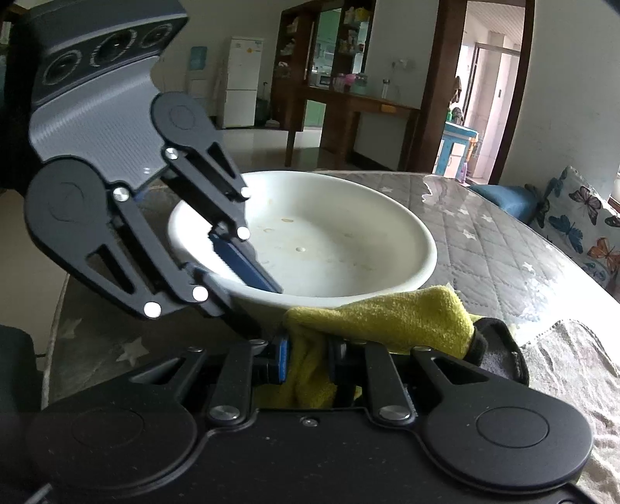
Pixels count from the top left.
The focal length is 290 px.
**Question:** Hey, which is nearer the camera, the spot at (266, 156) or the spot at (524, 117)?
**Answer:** the spot at (524, 117)

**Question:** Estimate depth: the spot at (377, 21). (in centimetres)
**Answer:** 214 centimetres

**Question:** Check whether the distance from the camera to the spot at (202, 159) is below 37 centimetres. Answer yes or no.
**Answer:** yes

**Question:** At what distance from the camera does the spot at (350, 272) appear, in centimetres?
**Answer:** 26 centimetres

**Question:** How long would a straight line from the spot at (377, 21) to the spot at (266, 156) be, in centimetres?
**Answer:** 189 centimetres

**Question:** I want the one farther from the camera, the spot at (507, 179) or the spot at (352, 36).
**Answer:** the spot at (352, 36)

